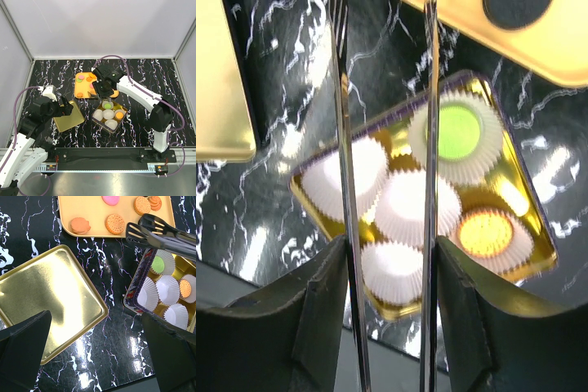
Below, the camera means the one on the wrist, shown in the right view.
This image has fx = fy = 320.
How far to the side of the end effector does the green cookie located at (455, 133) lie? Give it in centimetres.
Right 5.2 cm

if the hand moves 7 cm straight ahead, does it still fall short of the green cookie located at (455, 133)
Yes

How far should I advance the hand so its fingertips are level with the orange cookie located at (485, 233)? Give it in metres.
0.083 m

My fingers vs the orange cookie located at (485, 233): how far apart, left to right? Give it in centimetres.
Right 8.5 cm

